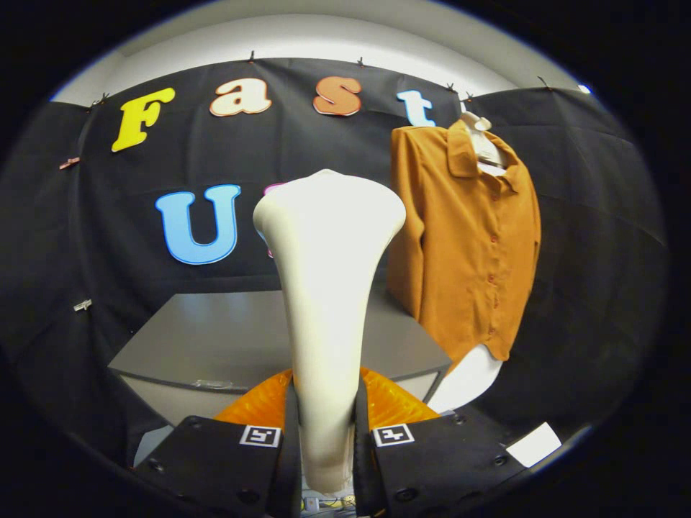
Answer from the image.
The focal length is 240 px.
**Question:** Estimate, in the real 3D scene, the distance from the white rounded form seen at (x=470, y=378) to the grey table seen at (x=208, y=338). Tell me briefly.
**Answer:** That's roughly 62.4 cm.

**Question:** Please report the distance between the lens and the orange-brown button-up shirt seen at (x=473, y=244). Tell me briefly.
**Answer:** The orange-brown button-up shirt seen at (x=473, y=244) sits about 42.3 cm away.

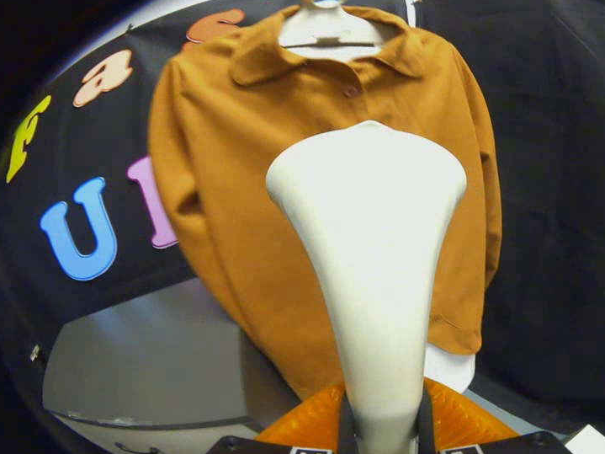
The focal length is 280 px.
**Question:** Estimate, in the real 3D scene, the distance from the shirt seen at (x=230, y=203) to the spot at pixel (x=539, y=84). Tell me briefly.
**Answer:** That's roughly 80.8 cm.

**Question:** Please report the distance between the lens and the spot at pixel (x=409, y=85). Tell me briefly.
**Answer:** The spot at pixel (x=409, y=85) sits about 28.6 cm away.

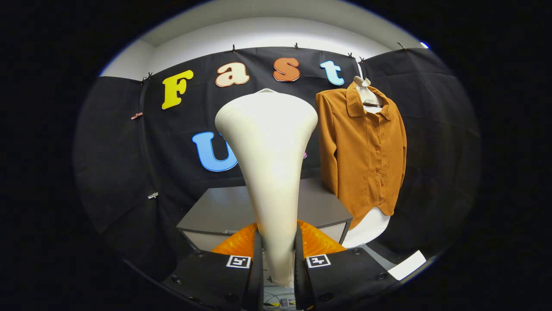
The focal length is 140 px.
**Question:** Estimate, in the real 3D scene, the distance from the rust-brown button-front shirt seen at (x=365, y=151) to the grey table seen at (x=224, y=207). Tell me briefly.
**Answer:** That's roughly 54.9 cm.

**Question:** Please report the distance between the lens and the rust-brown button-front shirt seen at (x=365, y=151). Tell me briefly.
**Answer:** The rust-brown button-front shirt seen at (x=365, y=151) sits about 44.3 cm away.

